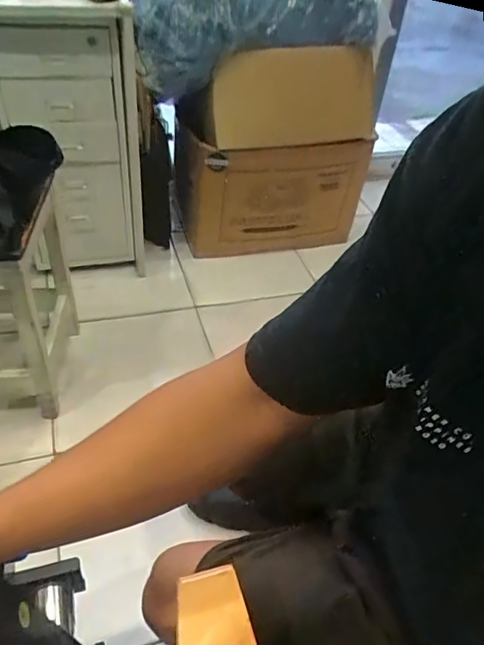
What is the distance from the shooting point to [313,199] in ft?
5.241

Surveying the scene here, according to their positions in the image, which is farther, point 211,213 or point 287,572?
point 211,213

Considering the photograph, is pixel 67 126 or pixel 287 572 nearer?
pixel 287 572

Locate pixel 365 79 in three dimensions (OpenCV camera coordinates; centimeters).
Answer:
(35.4, -69.8, 142.6)

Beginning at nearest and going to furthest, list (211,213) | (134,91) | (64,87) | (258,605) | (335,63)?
(258,605) < (64,87) < (134,91) < (335,63) < (211,213)

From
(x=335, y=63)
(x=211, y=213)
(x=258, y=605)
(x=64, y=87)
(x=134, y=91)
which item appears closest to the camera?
(x=258, y=605)

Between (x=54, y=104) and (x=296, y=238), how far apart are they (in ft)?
2.868

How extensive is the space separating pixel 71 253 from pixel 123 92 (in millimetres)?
508

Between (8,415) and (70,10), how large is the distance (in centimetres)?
86.3

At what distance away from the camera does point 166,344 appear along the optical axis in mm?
1499

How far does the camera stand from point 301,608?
1.461 ft

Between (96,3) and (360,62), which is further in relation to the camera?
(360,62)

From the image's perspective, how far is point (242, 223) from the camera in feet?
5.026

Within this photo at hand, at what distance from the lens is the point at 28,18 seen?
848 millimetres

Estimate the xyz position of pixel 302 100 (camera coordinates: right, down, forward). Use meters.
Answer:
(0.167, -0.611, 1.367)

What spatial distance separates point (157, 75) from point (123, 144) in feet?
0.628

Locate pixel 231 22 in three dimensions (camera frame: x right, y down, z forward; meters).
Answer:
(-0.027, -0.763, 1.263)

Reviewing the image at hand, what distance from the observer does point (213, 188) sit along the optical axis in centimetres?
144.3

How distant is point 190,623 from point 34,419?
0.868m

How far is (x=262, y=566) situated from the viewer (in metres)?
0.478

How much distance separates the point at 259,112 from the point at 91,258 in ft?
2.215

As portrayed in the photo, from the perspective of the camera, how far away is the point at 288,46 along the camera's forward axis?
1295mm

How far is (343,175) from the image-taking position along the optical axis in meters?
1.603
